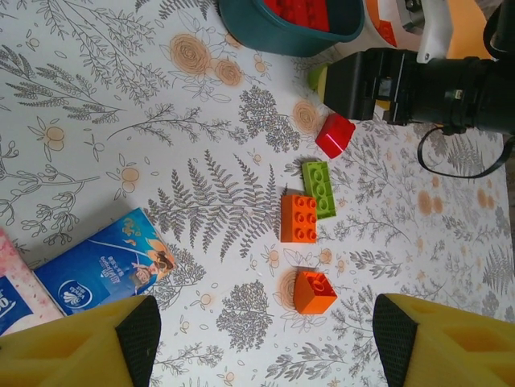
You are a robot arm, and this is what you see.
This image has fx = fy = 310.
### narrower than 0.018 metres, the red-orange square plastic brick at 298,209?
no

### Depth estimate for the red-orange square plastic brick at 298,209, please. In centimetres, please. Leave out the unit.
31.7

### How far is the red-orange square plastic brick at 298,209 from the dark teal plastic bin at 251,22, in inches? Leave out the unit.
7.2

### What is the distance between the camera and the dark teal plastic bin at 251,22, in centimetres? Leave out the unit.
28.9

